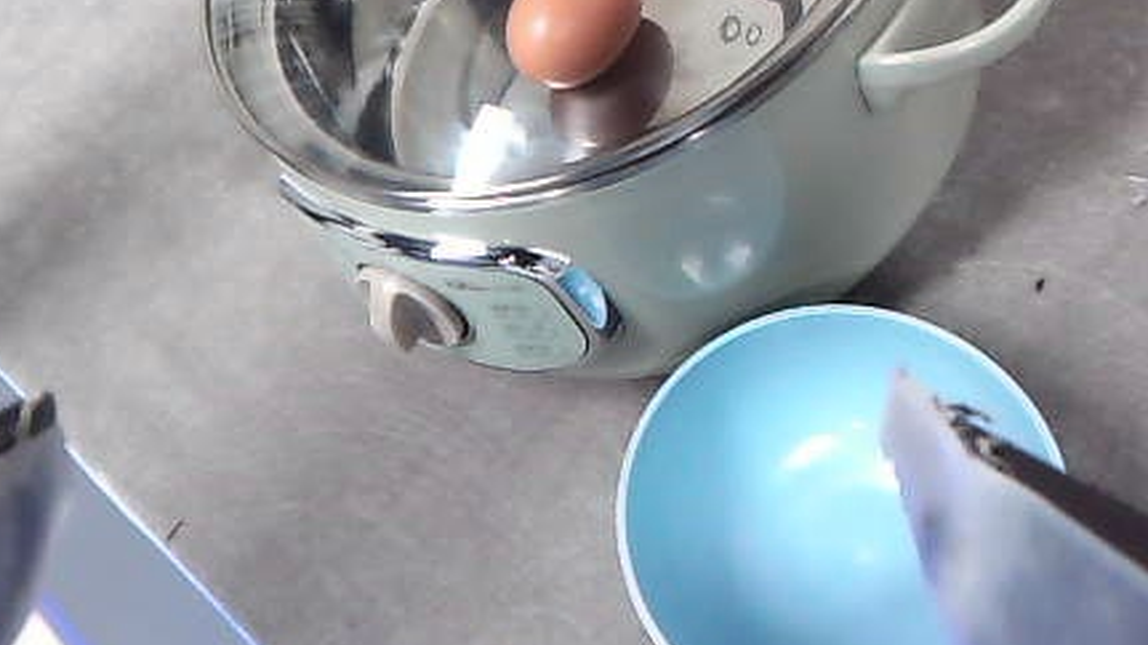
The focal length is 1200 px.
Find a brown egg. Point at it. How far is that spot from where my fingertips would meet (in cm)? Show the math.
Where the fingertips would meet: pixel (488, 425), depth ≈ 13.4 cm
Brown egg: pixel (571, 22), depth ≈ 41.7 cm
Ahead = object depth - fingertip depth = 41.7 - 13.4 = 28.3 cm
Right of the fingertips ≈ 2.8 cm
Down from the fingertips ≈ -8.5 cm
Total distance = √(ahead² + right² + down²) = √(28.3² + 2.8² + (-8.5)²) = 29.7 cm
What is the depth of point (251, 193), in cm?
55.8
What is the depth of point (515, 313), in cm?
35.9
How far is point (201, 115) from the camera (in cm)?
59.9
